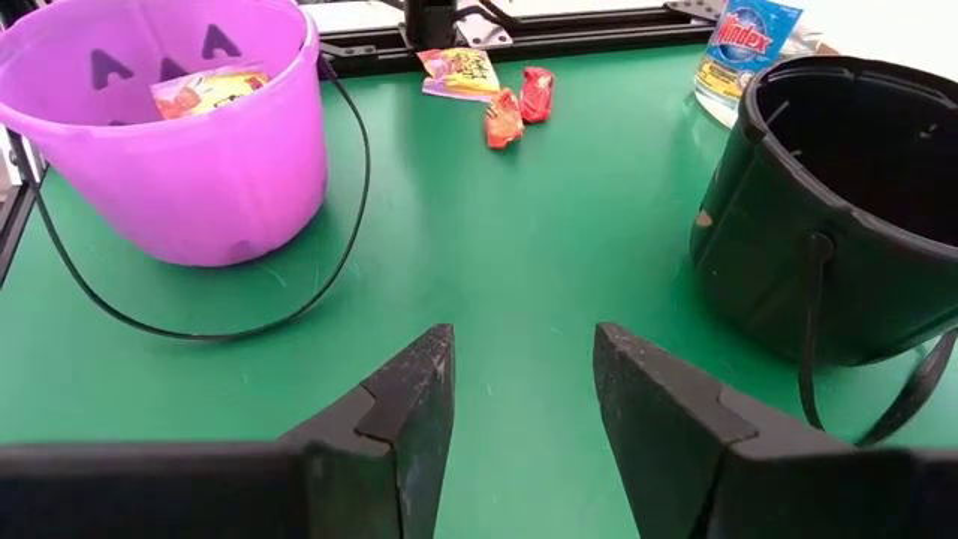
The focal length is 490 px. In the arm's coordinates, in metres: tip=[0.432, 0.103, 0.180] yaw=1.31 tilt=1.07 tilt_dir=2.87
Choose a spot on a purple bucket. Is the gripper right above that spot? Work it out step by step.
Purple bucket: at (204, 184)
Spot straight below the gripper: (492, 537)
Error right in the picture ≈ -0.160 m
Error up in the picture ≈ 0.149 m
Picture right, in the arm's axes = (cos(yaw), sin(yaw)) = (cos(1.31), sin(1.31)) = (0.258, 0.966)
Picture up, in the arm's axes = (-sin(yaw), cos(yaw)) = (-0.966, 0.258)
Move = error right × picture right + error up × picture up = -0.160 × (0.258, 0.966) + 0.149 × (-0.966, 0.258) = (-0.185, -0.116) m
New position = tip + move = (0.432, 0.103) + (-0.185, -0.116) = (0.247, -0.013) m
Distance to move = √((-0.185)² + (-0.116)²) = 0.218 m
Lined up (within 0.02 m)? 0.218 ≥ 0.02, so no
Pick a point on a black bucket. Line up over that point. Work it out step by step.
Black bucket: at (827, 226)
Spot straight below the gripper: (492, 537)
Error right in the picture ≈ 0.157 m
Error up in the picture ≈ 0.107 m
Picture right, in the arm's axes = (cos(yaw), sin(yaw)) = (cos(1.31), sin(1.31)) = (0.258, 0.966)
Picture up, in the arm's axes = (-sin(yaw), cos(yaw)) = (-0.966, 0.258)
Move = error right × picture right + error up × picture up = 0.157 × (0.258, 0.966) + 0.107 × (-0.966, 0.258) = (-0.063, 0.179) m
New position = tip + move = (0.432, 0.103) + (-0.063, 0.179) = (0.369, 0.282) m
Distance to move = √((-0.063)² + 0.179²) = 0.190 m
Lined up before the move (within 0.02 m)? 0.190 ≥ 0.02, so no
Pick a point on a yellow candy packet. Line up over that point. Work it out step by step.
Yellow candy packet: at (460, 80)
Spot straight below the gripper: (492, 537)
Error right in the picture ≈ -0.026 m
Error up in the picture ≈ 0.408 m
Picture right, in the arm's axes = (cos(yaw), sin(yaw)) = (cos(1.31), sin(1.31)) = (0.258, 0.966)
Picture up, in the arm's axes = (-sin(yaw), cos(yaw)) = (-0.966, 0.258)
Move = error right × picture right + error up × picture up = -0.026 × (0.258, 0.966) + 0.408 × (-0.966, 0.258) = (-0.401, 0.080) m
New position = tip + move = (0.432, 0.103) + (-0.401, 0.080) = (0.031, 0.183) m
Distance to move = √((-0.401)² + 0.080²) = 0.409 m
Lined up before the move (within 0.02 m)? 0.409 ≥ 0.02, so no
